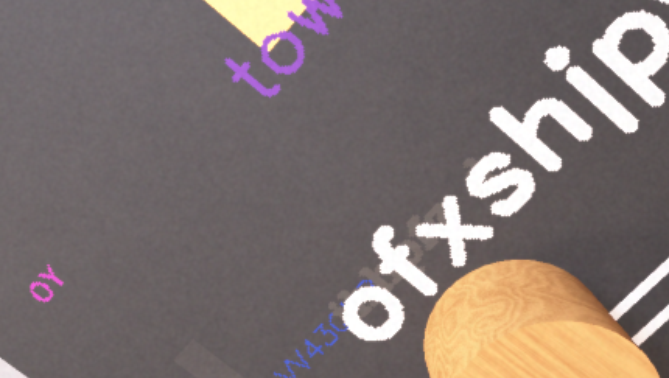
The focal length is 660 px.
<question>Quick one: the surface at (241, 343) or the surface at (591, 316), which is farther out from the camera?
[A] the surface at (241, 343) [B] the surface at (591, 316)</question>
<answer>A</answer>
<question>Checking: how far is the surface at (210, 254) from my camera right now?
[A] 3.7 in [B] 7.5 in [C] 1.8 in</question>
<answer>B</answer>
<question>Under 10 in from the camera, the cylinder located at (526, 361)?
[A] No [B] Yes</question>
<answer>B</answer>
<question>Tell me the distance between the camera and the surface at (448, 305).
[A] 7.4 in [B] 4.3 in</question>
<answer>A</answer>
